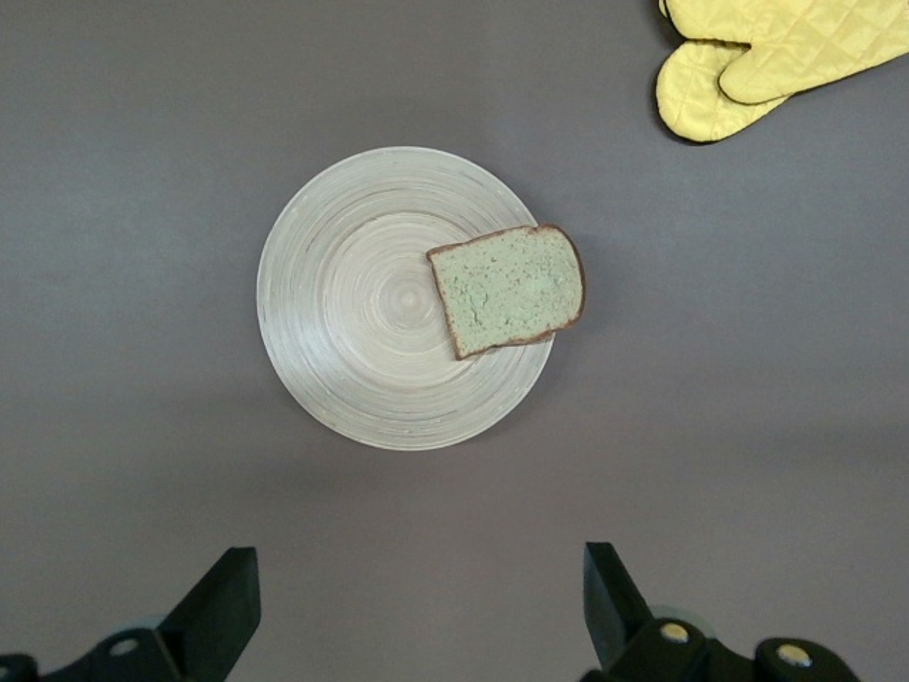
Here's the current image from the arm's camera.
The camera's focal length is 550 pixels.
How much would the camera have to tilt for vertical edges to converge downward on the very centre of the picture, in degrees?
6

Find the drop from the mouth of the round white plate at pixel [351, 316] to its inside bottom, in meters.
0.031

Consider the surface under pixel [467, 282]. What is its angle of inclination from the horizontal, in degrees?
17

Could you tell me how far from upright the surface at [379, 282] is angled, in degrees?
88

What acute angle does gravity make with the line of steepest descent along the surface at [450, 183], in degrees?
66

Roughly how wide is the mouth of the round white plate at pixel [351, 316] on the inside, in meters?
0.278

